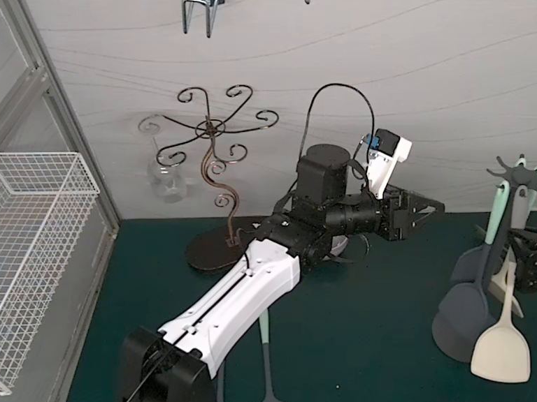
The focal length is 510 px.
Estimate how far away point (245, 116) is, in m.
0.959
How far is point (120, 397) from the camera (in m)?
0.530
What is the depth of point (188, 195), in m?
1.069
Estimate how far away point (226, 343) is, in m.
0.543
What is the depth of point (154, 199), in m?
1.054
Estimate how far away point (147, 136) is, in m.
0.939
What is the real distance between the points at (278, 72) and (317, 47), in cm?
9.6
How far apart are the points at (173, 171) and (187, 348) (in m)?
0.597
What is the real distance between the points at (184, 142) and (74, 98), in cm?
29.7
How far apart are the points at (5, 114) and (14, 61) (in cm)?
12.2
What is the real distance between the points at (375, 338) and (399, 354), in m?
0.057
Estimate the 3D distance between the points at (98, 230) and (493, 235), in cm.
92.3
